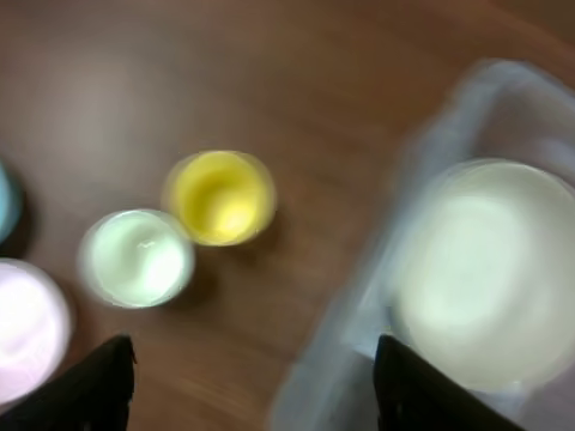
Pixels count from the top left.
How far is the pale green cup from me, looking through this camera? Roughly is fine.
370 millimetres.
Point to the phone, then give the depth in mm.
I can't spot any phone.
